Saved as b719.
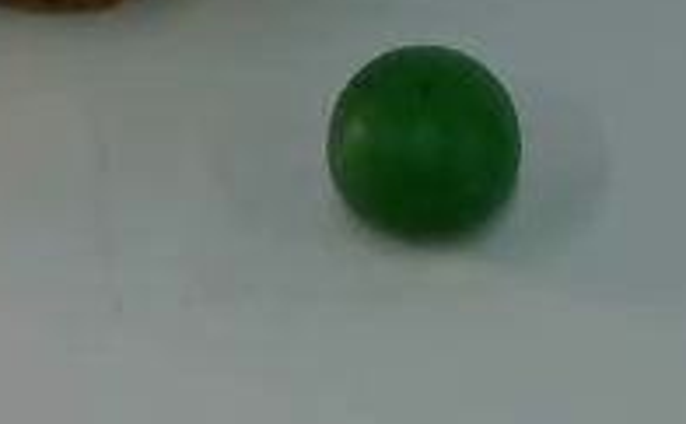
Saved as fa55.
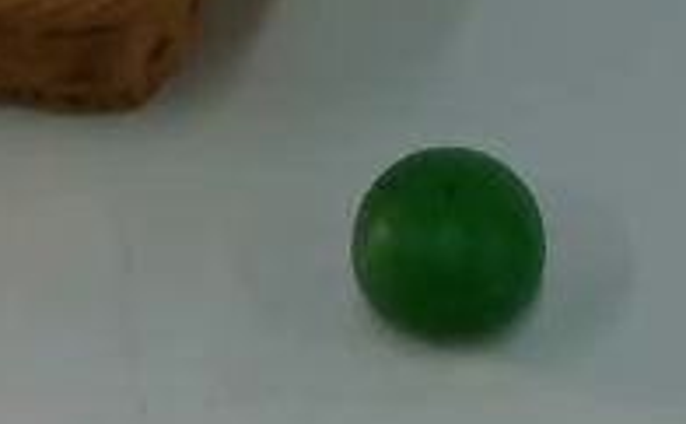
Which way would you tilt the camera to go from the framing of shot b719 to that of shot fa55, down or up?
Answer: Up.
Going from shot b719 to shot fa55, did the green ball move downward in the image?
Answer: Yes.
